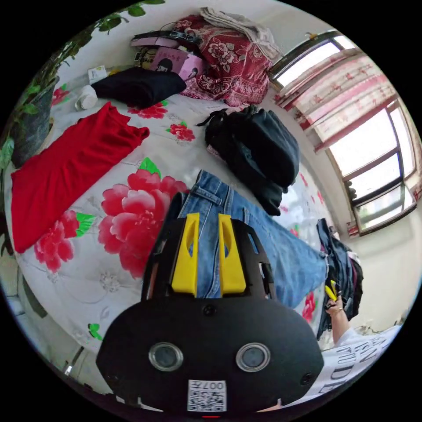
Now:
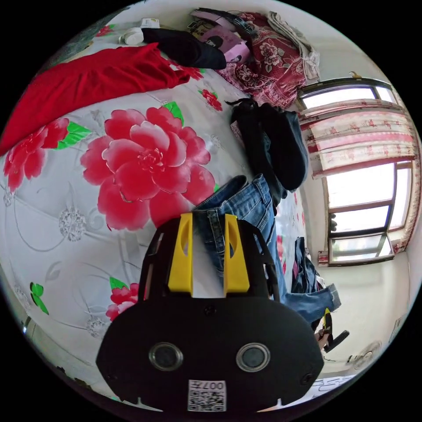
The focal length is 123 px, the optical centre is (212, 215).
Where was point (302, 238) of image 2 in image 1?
[323, 219]
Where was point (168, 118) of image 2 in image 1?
[146, 177]
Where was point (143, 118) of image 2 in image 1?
[127, 188]
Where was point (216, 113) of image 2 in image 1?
[189, 145]
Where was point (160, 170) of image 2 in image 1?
[155, 227]
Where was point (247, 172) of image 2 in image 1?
[237, 187]
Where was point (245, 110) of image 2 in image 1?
[214, 130]
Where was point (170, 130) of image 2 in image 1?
[152, 188]
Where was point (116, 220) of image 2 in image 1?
[137, 272]
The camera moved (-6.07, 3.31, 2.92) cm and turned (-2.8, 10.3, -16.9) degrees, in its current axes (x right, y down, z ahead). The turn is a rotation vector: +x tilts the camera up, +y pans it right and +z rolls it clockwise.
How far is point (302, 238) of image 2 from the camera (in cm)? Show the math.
In image 1: (323, 219)
Lens distortion: too large to triangulate
Depth ≈ 81.4 cm
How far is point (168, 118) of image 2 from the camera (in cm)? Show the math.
In image 1: (146, 177)
Lens distortion: too large to triangulate
Depth ≈ 15.0 cm
